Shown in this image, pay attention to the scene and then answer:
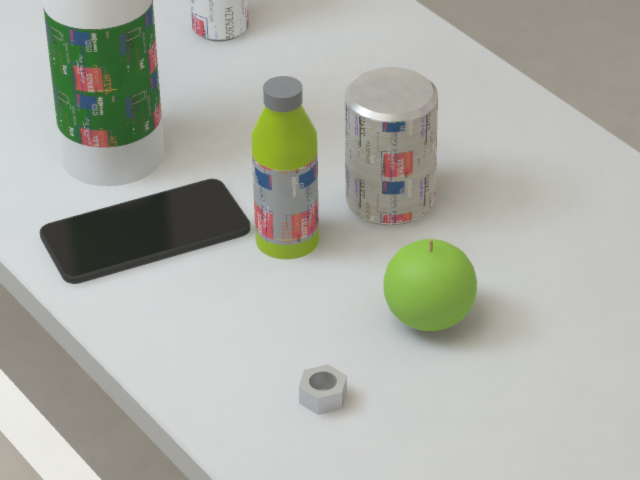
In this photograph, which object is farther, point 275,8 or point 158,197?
point 275,8

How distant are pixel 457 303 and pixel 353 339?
0.087 meters

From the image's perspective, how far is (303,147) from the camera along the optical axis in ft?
5.096

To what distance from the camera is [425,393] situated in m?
1.490

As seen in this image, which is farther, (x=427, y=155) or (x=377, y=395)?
(x=427, y=155)

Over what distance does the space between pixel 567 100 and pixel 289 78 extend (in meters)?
1.356

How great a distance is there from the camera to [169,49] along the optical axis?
6.087 ft

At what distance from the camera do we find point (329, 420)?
1469 millimetres

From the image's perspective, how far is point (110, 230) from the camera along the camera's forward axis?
1633mm

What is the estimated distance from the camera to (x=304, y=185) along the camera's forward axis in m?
1.575

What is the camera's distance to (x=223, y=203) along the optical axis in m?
1.659

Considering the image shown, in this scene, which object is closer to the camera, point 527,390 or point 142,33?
point 527,390

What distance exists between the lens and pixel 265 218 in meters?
1.596

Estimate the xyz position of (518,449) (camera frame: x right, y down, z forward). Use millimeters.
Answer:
(141, 149, 1443)

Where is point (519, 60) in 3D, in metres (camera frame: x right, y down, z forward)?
(0.289, -0.260, 2.934)

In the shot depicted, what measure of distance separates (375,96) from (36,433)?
74.1cm

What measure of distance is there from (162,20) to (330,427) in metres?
0.571
